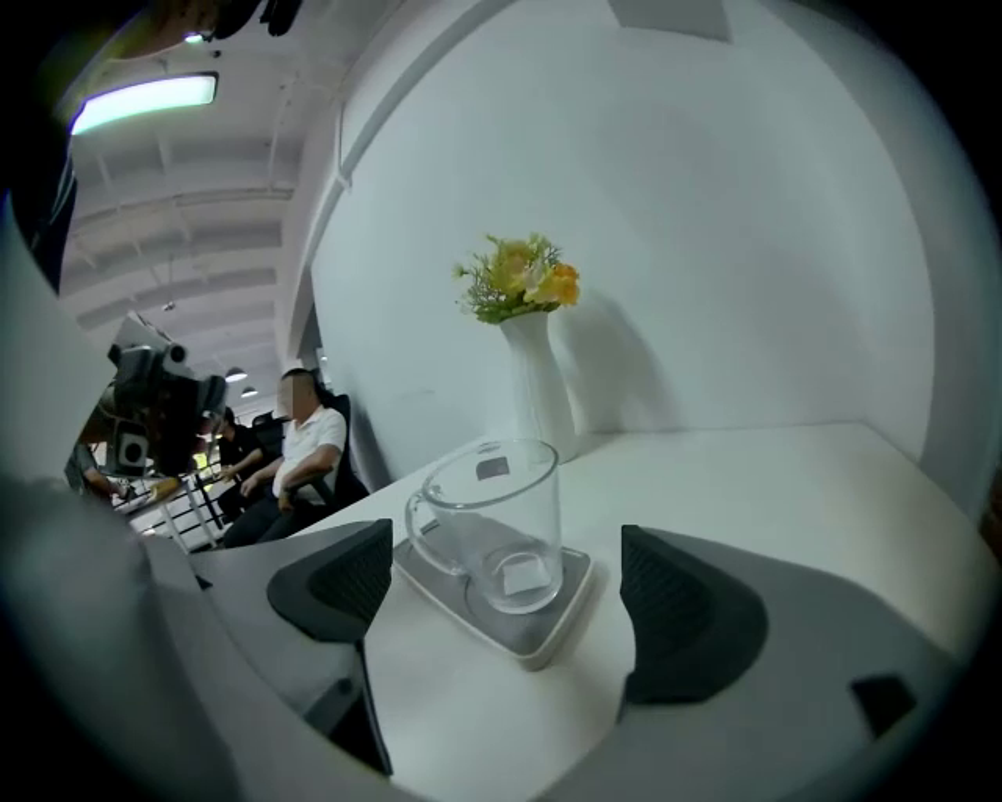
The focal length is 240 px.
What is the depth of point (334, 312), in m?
1.231
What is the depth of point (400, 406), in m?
0.937
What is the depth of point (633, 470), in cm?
29.1
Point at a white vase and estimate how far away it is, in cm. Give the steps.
Location: (544, 419)
Edges: (513, 394), (564, 384)
Size in the image = √((564 − 513)² + (394 − 384)²) = 52 px
Real size ≈ 7.8 cm
Distance = focal length × real size / size in the image = 240 × 7.8 / 52 = 36.0 cm
